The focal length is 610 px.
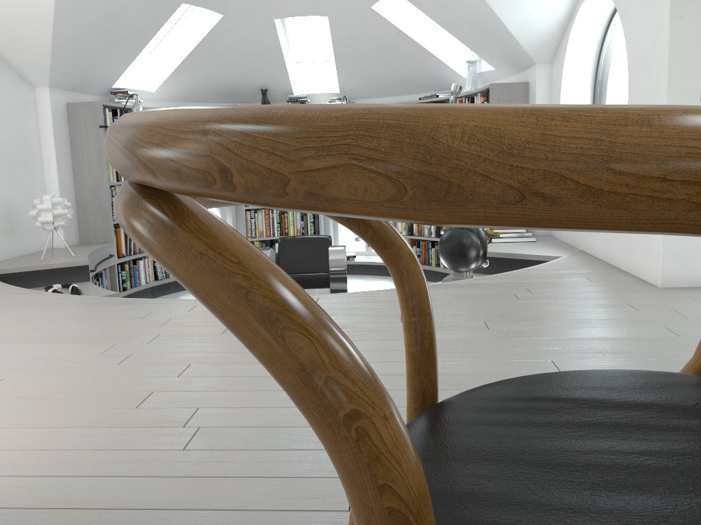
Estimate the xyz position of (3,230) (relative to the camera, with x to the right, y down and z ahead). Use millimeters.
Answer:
(-2872, -118, 5016)

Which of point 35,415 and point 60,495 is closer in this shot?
point 60,495

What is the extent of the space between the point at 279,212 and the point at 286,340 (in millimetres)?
7363

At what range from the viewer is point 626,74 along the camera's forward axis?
79.5ft

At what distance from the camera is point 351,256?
7600 millimetres

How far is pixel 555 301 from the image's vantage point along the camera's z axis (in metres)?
2.91

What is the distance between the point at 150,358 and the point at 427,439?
6.56 feet

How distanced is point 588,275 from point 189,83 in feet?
16.7

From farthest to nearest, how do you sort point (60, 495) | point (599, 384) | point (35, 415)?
point (35, 415) → point (60, 495) → point (599, 384)

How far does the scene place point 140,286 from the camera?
6.42m

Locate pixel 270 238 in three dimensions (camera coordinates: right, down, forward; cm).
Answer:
(-99, -8, 751)

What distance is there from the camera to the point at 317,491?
1304 millimetres

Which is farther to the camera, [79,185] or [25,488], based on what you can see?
[79,185]

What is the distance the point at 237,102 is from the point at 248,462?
6575 millimetres

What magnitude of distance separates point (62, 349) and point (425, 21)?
5.09 metres

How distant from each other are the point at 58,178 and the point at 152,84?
1.69 m

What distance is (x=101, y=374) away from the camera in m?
2.10

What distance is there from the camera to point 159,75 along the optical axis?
6694mm

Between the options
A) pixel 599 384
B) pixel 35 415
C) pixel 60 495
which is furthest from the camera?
pixel 35 415

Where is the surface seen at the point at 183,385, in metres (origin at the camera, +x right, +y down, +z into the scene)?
(-0.54, 0.46, 1.97)

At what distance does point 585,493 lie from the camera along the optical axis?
1.23 feet

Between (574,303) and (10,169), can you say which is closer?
(574,303)

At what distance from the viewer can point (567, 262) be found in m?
3.97
